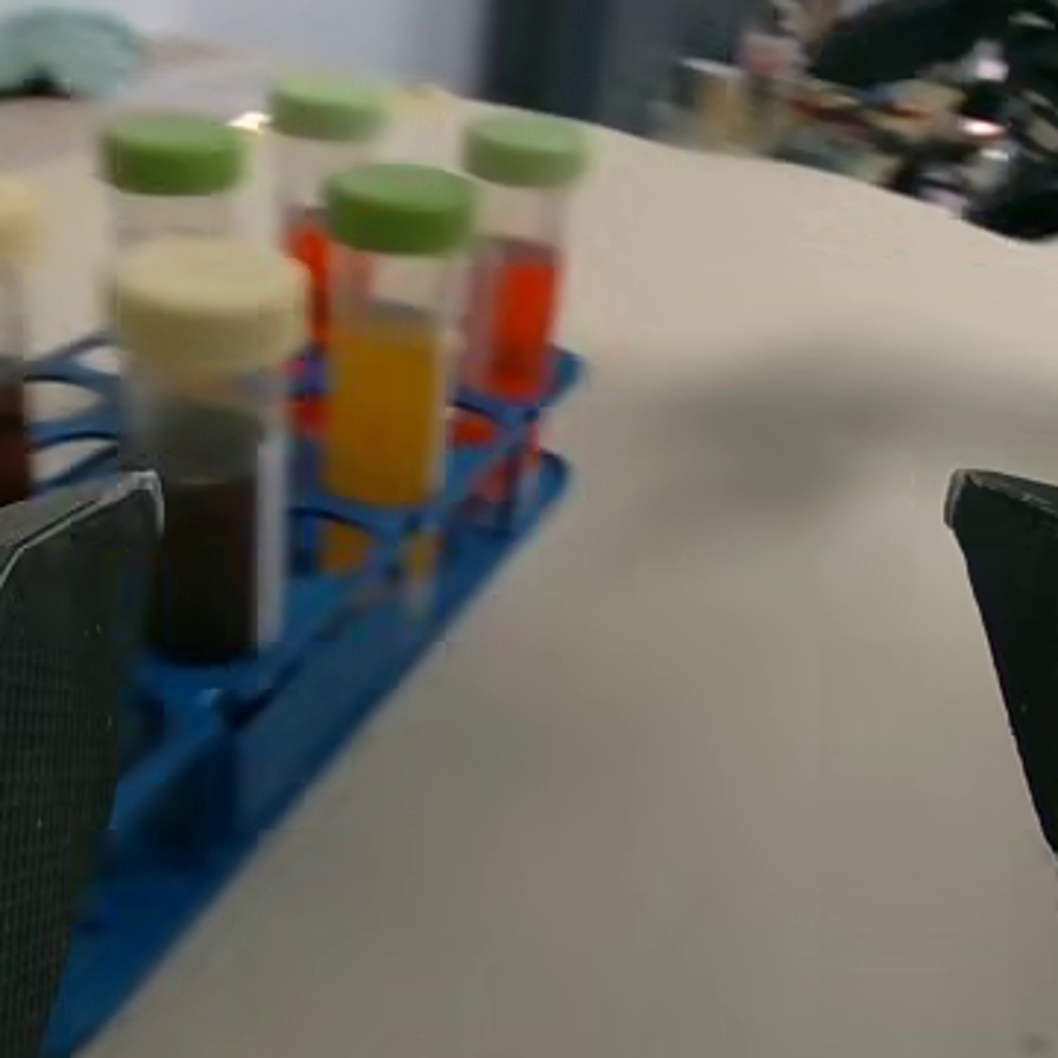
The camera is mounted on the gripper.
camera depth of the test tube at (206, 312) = 21 cm
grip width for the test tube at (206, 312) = 3 cm
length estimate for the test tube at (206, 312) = 8 cm
